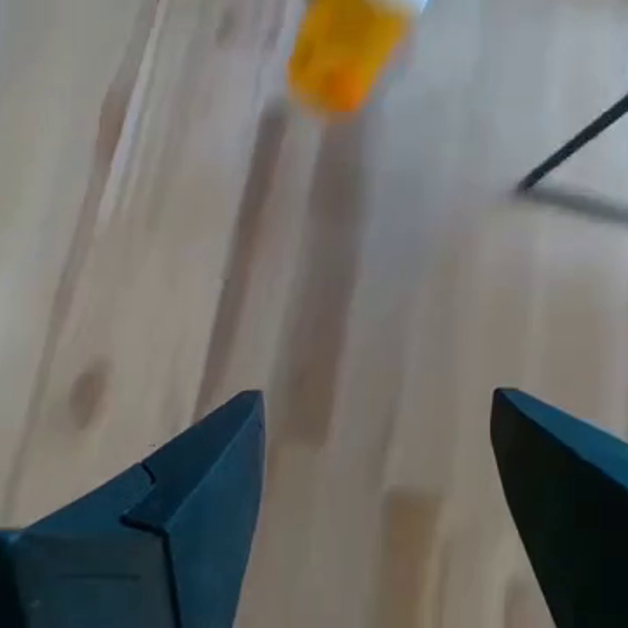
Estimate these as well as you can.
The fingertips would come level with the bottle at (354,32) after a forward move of 155 mm.
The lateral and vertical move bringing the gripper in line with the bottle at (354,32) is 2 mm to the left and 82 mm up.
